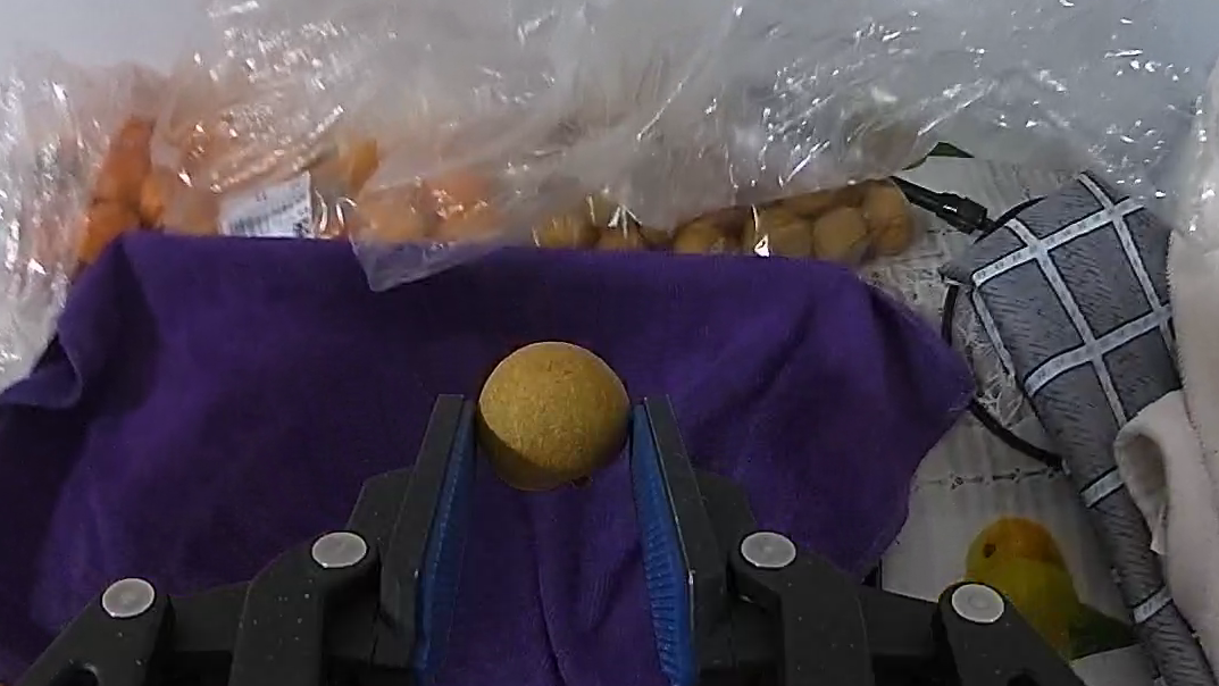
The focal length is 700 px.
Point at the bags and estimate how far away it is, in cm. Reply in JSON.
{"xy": [494, 105], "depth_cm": 26.8}
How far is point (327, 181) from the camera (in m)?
0.290
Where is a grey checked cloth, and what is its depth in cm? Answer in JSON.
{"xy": [1085, 332], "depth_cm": 18.2}
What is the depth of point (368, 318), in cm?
26.8
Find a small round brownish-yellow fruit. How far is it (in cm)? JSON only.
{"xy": [553, 413], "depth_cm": 11.4}
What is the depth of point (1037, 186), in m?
0.252
